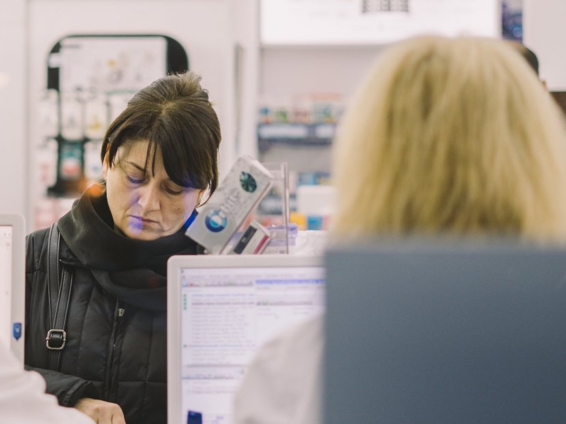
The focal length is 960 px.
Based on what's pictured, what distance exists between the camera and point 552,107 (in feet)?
3.86

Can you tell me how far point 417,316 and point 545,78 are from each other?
4.11m

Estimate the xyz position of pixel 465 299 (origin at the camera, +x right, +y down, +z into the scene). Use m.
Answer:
(0.17, 0.08, 0.94)

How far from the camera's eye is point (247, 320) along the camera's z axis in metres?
1.64

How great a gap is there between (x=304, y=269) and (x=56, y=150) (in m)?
3.80

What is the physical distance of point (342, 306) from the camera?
3.02ft

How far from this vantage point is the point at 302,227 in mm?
2919

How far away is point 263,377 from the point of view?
115 centimetres

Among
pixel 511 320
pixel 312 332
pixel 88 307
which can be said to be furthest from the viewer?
pixel 88 307

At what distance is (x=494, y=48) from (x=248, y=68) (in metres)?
4.00

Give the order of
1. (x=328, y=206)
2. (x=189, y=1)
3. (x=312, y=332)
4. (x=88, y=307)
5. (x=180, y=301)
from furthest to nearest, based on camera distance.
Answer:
1. (x=189, y=1)
2. (x=328, y=206)
3. (x=88, y=307)
4. (x=180, y=301)
5. (x=312, y=332)

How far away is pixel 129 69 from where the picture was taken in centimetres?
516

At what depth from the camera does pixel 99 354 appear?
195cm

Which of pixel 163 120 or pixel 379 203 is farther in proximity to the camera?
pixel 163 120

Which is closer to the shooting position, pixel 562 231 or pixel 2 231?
pixel 562 231

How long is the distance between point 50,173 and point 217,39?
1.19 m

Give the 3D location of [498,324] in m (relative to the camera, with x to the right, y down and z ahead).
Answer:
(0.20, 0.11, 0.95)

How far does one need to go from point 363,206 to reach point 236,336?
61 cm

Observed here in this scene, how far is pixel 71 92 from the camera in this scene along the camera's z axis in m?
5.16

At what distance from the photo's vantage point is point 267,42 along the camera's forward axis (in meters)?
5.05

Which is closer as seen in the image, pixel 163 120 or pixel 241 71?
pixel 163 120

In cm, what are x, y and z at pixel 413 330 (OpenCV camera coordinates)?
(12, 11, 94)

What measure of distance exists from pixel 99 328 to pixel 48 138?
3421 millimetres
